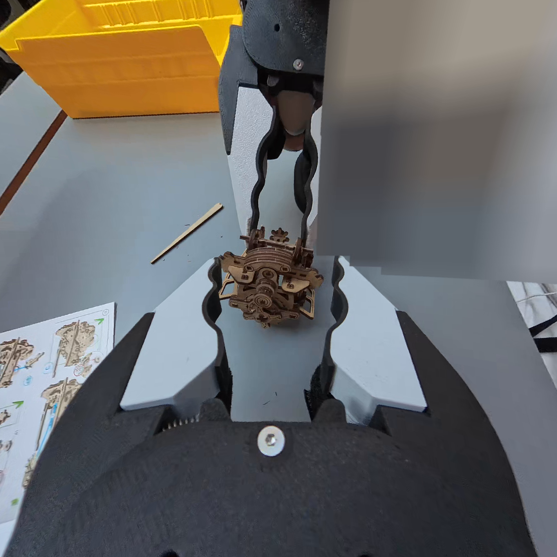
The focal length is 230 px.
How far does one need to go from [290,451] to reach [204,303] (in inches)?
2.45

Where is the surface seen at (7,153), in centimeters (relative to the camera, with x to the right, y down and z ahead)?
(-42.5, -19.6, 36.6)

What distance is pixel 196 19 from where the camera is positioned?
1.354ft

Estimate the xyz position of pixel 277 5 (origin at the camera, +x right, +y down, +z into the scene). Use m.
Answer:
(-0.001, -0.157, 0.134)

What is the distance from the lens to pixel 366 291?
0.330ft

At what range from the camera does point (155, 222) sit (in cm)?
28.1

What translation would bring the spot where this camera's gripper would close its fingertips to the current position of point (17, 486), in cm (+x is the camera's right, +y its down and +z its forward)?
(-19.4, 17.0, 2.2)

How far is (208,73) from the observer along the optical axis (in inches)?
12.64

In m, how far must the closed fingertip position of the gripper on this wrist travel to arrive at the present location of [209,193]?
0.191

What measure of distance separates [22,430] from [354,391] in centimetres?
28.0

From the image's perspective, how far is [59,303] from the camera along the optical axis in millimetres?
243

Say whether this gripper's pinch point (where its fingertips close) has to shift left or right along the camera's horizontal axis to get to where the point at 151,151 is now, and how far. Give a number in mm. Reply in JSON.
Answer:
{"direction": "left", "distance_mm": 185}

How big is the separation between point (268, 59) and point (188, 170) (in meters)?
0.213

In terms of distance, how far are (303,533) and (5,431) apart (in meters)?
0.288

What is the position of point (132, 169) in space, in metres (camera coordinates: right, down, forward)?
(-0.205, -0.152, 0.327)

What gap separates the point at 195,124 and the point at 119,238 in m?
0.220

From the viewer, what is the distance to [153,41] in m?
0.290

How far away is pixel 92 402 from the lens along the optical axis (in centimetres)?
6.2

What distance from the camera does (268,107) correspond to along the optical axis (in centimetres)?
14.9

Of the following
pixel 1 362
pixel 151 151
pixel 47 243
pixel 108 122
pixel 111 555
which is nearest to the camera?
pixel 111 555

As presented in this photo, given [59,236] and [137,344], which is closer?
[137,344]

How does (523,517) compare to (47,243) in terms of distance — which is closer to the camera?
(523,517)

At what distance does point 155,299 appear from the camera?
23.6cm

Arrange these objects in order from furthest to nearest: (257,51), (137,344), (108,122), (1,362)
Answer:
(108,122), (1,362), (257,51), (137,344)

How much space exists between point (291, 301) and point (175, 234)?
0.590ft

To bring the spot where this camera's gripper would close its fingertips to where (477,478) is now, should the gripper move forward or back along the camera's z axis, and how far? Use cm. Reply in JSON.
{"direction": "back", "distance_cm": 10.5}

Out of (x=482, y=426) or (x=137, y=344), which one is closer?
(x=482, y=426)
